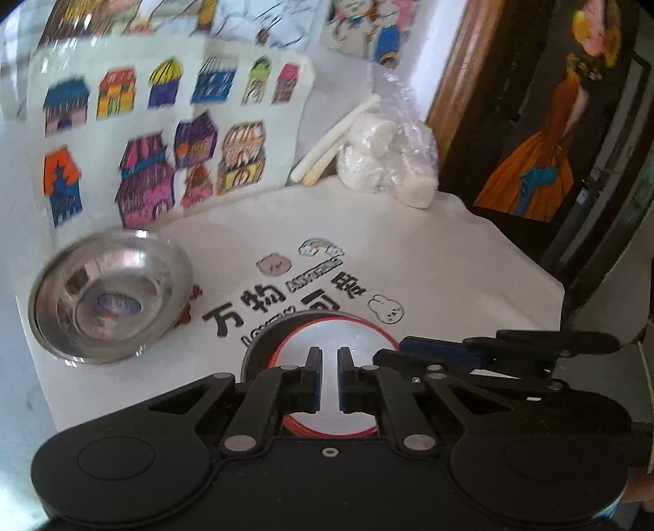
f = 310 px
Operator: Measure the straight-line distance from pixel x=175, y=107 to pixel x=361, y=122. (in mm) Return JSON.
Robot: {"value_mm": 317}
Operator: Please tell me the depth of pixel x=361, y=122 as seen from the camera. (in mm) Return JSON.
Robot: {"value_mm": 470}
Operator: Range to pixel x=85, y=181 (mm)? Return JSON.
Robot: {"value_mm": 220}
